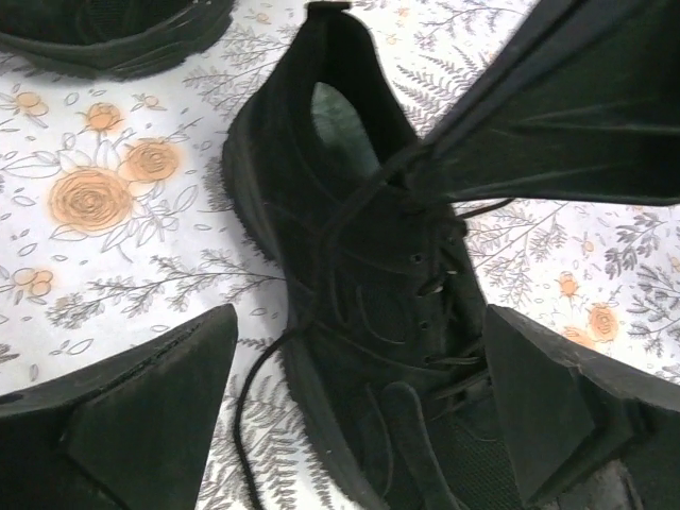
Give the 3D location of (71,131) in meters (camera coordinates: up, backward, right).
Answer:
(0.071, -0.268, -0.152)

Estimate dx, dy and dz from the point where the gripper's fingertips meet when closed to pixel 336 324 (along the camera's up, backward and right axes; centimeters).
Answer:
(-1.1, -5.7, -0.7)

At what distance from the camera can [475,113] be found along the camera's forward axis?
0.121m

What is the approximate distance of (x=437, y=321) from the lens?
0.195 metres

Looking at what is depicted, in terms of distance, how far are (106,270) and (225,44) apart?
18.3 cm

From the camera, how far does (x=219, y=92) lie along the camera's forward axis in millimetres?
309

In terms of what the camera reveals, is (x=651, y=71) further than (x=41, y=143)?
No

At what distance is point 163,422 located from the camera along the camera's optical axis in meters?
0.100

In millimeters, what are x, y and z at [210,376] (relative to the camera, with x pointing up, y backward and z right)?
(-34, -129, -36)

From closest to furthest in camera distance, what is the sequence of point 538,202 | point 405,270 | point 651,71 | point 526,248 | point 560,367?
point 560,367, point 651,71, point 405,270, point 526,248, point 538,202

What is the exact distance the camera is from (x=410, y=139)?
22.6 centimetres

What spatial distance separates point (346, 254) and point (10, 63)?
0.771ft

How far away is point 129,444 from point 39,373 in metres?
0.165

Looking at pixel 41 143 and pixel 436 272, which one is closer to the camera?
pixel 436 272

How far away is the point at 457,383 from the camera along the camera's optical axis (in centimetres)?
19.6

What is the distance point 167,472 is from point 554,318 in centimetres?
29.2

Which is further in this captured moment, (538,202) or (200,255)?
(538,202)

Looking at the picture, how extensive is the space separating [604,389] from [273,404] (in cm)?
19.2

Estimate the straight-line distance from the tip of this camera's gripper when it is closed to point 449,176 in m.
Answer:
0.053

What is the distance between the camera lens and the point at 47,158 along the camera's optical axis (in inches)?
10.13

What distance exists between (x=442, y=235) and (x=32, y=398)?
0.154m

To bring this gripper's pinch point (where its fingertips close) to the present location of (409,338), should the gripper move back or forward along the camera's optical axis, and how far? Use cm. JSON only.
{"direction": "forward", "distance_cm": 4.7}

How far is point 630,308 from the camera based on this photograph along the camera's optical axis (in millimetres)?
348

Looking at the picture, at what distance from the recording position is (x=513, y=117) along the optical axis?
118 mm

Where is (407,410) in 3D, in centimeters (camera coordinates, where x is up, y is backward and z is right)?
(-6.8, -19.6, 3.0)

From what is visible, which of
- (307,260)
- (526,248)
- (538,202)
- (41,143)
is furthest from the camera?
(538,202)

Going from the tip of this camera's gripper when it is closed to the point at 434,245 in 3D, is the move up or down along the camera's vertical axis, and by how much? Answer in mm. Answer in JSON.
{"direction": "up", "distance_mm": 24}
